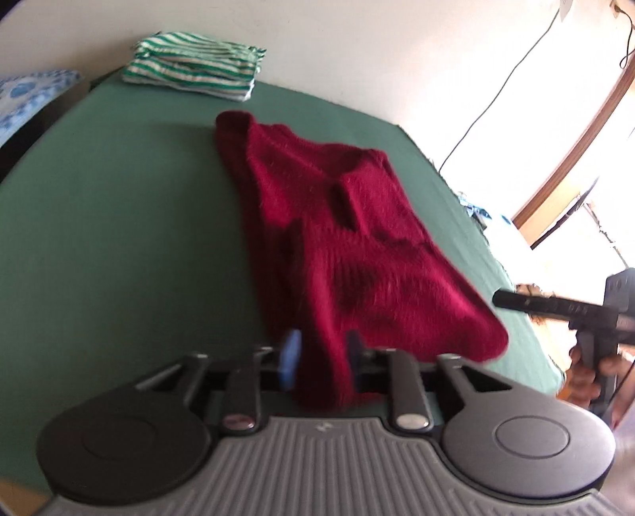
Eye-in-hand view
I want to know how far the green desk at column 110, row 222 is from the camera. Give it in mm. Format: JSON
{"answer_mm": 208}

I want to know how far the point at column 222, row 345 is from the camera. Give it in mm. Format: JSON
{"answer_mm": 188}

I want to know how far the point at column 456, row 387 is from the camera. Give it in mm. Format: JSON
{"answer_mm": 70}

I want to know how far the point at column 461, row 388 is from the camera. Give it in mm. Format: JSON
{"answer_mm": 69}

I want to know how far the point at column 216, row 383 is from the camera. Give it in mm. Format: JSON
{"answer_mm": 85}

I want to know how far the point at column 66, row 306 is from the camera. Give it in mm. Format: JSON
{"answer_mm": 145}

